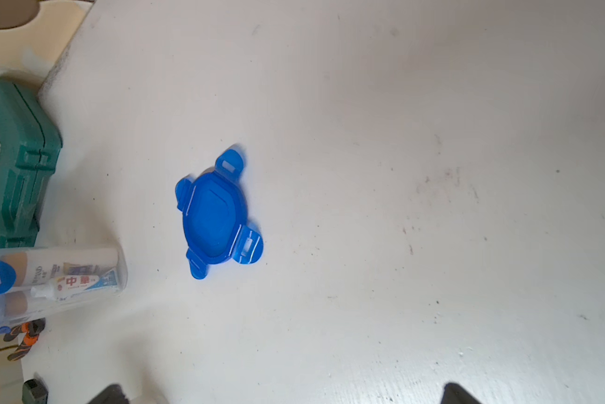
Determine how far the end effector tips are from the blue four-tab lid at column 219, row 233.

22.3 cm

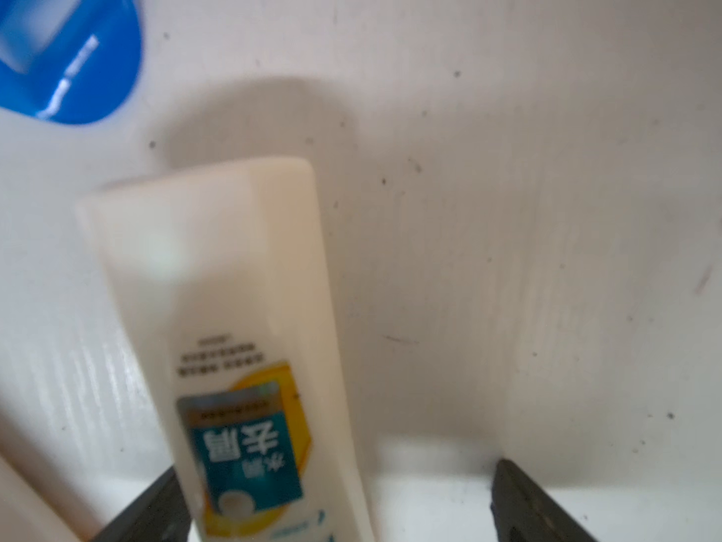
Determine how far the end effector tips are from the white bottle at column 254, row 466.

3.8 cm

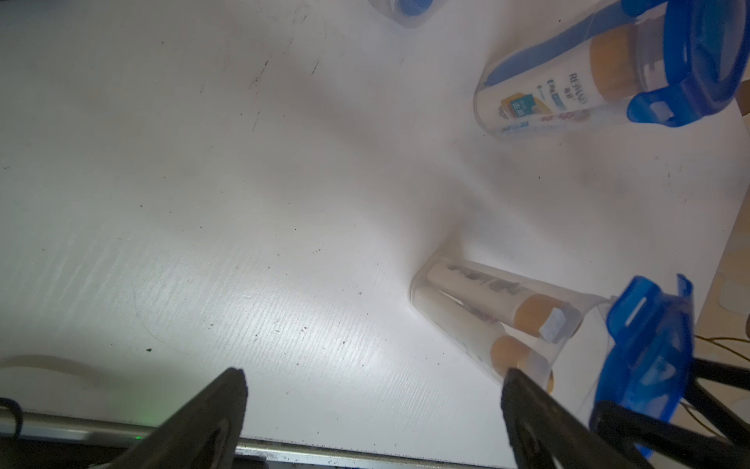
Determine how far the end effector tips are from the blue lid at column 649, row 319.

14.3 cm

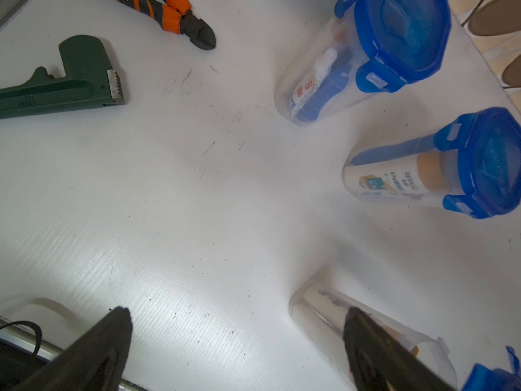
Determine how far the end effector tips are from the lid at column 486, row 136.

23.8 cm

